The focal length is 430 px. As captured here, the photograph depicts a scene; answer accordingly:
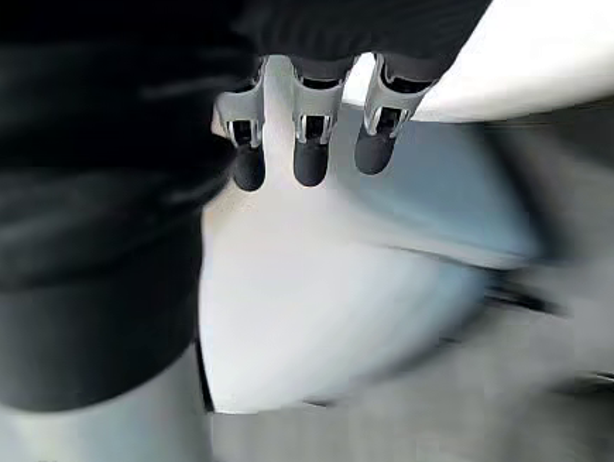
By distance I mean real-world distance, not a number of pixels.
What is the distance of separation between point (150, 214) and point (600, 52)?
0.16 m

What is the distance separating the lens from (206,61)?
5.0 centimetres

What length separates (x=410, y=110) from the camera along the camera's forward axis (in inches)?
5.21

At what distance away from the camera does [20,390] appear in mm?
54

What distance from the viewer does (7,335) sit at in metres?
0.05

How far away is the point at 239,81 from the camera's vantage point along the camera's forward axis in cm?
5.7

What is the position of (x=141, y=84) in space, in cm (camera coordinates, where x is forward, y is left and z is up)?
(4.5, 1.8, 1.6)

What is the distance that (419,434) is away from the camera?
0.88 m

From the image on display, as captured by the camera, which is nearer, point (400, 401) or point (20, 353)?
point (20, 353)

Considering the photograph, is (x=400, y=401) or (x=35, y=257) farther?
(x=400, y=401)

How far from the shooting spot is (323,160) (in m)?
0.17

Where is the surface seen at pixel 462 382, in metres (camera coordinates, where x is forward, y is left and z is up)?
(0.846, -0.293, -0.286)

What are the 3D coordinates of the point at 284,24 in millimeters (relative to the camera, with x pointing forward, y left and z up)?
(65, 4, 32)

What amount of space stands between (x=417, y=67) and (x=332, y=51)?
36 mm

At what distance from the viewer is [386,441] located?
93.0 cm

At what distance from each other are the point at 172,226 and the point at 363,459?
1042 mm

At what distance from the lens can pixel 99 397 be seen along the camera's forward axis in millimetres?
56

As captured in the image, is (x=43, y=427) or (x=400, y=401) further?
(x=400, y=401)

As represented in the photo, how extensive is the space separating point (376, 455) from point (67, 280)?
3.354 ft

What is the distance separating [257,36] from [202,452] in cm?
6.6

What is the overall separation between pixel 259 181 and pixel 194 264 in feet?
0.30
